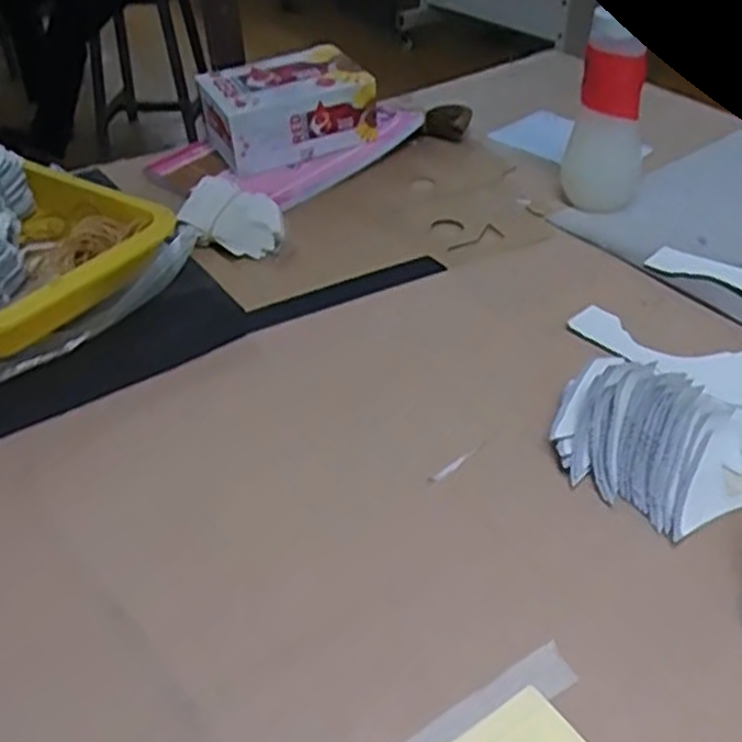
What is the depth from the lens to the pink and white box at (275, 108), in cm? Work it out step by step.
Opposite edges: (206, 129), (376, 86)
Physical size across the view ~ 17.3 cm
Apparent size = sqrt((376 - 206)**2 + (129 - 86)**2) = 175 px
Focal length ~ 780 px
Distance from the camera = focal length * physical size / apparent size = 780 * 17.3 / 175 = 77.1 cm
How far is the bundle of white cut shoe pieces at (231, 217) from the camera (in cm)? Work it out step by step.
Opposite edges: (185, 200), (281, 242)
Physical size across the view ~ 8.9 cm
Apparent size = sqrt((281 - 185)**2 + (242 - 200)**2) = 105 px
Distance from the camera = focal length * physical size / apparent size = 780 * 8.9 / 105 = 66.1 cm
